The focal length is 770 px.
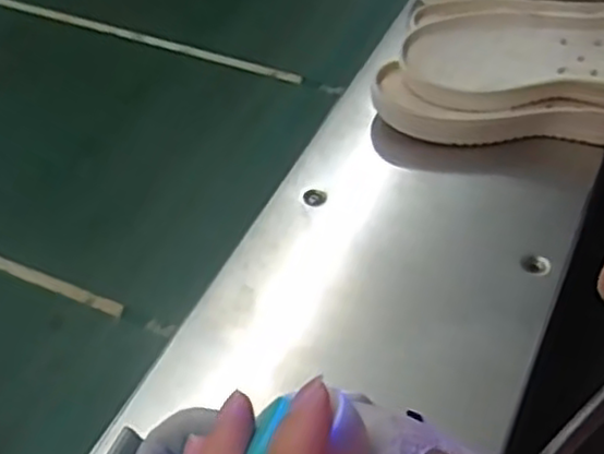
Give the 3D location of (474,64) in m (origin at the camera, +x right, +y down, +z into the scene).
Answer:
(0.146, -0.135, 0.648)

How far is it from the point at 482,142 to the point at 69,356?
37.3 centimetres

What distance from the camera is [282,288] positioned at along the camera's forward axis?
0.556 metres

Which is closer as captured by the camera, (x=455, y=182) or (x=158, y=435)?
(x=158, y=435)

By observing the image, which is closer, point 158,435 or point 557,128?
point 158,435

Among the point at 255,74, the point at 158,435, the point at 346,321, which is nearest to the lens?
the point at 158,435

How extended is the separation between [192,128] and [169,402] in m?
0.317

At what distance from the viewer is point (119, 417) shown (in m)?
0.495

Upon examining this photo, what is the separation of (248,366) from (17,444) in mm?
166

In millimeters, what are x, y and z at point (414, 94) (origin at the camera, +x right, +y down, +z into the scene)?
(95, -110, 645)

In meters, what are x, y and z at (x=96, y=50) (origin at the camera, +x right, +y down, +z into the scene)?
(-0.212, -0.181, 0.806)

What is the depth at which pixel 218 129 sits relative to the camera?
74.0 cm

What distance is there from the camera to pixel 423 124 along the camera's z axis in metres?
0.642

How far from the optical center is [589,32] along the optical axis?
0.645m

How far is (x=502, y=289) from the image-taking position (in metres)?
0.546

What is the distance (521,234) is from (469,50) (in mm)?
177

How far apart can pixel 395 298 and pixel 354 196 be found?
0.347ft

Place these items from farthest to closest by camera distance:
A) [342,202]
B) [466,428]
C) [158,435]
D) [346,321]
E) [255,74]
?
[255,74] → [342,202] → [346,321] → [466,428] → [158,435]

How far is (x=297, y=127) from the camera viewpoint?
0.741 meters

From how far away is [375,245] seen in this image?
22.77 inches

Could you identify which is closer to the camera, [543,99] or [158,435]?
[158,435]

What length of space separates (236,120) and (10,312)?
0.279m

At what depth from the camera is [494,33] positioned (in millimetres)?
672
